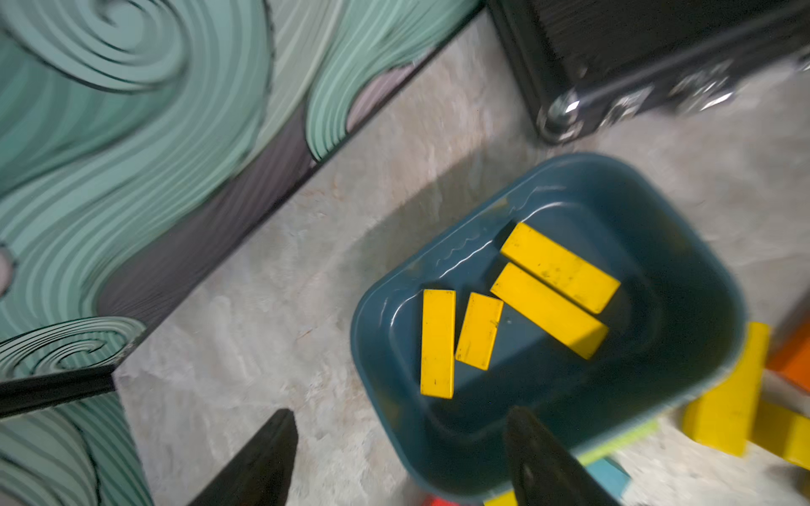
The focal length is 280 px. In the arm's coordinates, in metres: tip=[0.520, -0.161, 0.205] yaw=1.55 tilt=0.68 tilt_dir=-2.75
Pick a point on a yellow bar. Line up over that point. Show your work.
Yellow bar: pixel (482, 317)
Spot straight below the gripper: (458, 344)
Error right in the picture ≈ 0.022 m
Error up in the picture ≈ 0.022 m
Picture right, in the arm's axes = (cos(yaw), sin(yaw)) = (cos(1.55), sin(1.55)) = (0.021, 1.000)
Picture up, in the arm's axes = (-sin(yaw), cos(yaw)) = (-1.000, 0.021)
Move = error right × picture right + error up × picture up = 0.022 × (0.021, 1.000) + 0.022 × (-1.000, 0.021) = (-0.022, 0.022) m
Target = tip + move = (0.520, -0.161) + (-0.022, 0.022) = (0.498, -0.139) m
Distance to move = √((-0.022)² + 0.022²) = 0.031 m
Lined up to begin with (within 0.02 m)? 0.031 ≥ 0.02, so no
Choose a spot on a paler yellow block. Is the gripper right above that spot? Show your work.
Paler yellow block: pixel (530, 248)
Spot straight below the gripper: (458, 344)
Error right in the picture ≈ 0.063 m
Error up in the picture ≈ 0.077 m
Picture right, in the arm's axes = (cos(yaw), sin(yaw)) = (cos(1.55), sin(1.55)) = (0.021, 1.000)
Picture up, in the arm's axes = (-sin(yaw), cos(yaw)) = (-1.000, 0.021)
Move = error right × picture right + error up × picture up = 0.063 × (0.021, 1.000) + 0.077 × (-1.000, 0.021) = (-0.076, 0.065) m
Target = tip + move = (0.520, -0.161) + (-0.076, 0.065) = (0.444, -0.096) m
Distance to move = √((-0.076)² + 0.065²) = 0.100 m
Lined up (within 0.02 m)? 0.100 ≥ 0.02, so no
